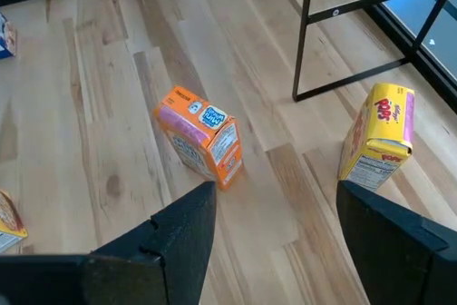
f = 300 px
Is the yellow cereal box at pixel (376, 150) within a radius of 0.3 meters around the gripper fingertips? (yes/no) yes
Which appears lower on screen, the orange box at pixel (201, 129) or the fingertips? the fingertips
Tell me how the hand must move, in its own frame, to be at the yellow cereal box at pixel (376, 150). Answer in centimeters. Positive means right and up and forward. [10.0, -4.4, 14.8]
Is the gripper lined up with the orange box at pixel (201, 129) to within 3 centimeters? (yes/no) no
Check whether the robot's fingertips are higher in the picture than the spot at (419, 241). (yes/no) yes
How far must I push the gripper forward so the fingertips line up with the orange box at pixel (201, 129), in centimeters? 16.0
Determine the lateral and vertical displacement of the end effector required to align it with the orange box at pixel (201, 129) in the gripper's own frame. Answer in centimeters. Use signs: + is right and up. [-5.7, -2.8]
